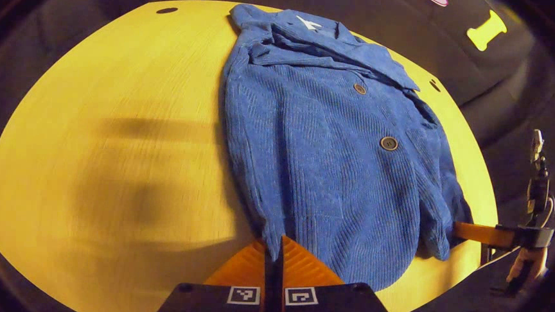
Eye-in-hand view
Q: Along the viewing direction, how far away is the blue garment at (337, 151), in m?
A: 0.179 meters or so.
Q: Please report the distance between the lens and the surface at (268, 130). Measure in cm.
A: Depth: 17.1 centimeters.
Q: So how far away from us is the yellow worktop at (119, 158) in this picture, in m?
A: The yellow worktop at (119, 158) sits about 0.129 meters away.
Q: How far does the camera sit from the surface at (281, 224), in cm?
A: About 13.2 centimeters from the camera.
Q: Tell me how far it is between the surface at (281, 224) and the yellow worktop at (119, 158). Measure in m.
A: 0.140 meters or so.
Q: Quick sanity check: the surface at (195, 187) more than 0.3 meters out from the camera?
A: no
